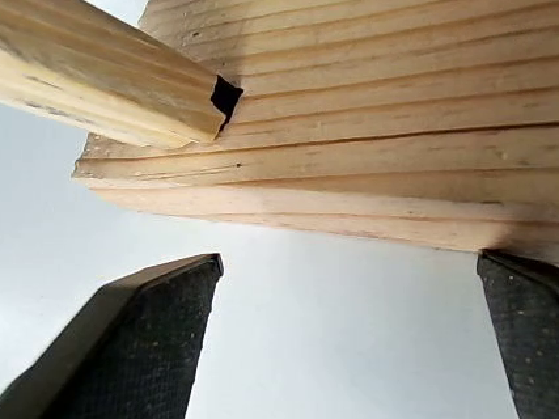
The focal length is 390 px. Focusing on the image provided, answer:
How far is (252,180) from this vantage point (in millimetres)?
113

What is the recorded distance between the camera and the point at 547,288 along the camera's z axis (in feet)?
0.202

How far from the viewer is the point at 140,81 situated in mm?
109

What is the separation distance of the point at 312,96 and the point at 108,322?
0.078 m

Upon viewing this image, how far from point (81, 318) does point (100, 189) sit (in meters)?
0.113

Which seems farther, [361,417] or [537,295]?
[361,417]

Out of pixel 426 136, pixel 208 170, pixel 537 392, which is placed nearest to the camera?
pixel 537 392

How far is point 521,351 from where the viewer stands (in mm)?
69

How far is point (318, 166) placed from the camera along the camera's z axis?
10.1cm

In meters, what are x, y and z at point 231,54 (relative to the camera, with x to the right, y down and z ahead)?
(-0.016, -0.052, 0.141)

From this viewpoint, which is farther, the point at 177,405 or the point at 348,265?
the point at 348,265

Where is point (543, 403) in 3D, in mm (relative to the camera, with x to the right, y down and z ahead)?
(46, 34, 62)

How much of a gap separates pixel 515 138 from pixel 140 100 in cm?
9.0

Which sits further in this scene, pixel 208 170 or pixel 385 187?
pixel 208 170

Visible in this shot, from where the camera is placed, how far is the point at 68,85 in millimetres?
101

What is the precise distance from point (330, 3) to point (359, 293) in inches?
3.49

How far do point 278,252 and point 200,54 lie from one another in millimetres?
77

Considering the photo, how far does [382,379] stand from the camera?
94mm

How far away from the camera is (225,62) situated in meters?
0.141

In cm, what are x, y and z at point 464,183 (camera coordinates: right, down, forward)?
(3.8, -0.5, 7.8)

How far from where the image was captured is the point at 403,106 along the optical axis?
9.5cm

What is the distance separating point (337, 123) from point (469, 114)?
0.033 m

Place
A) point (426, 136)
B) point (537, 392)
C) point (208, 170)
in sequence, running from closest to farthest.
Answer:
point (537, 392)
point (426, 136)
point (208, 170)
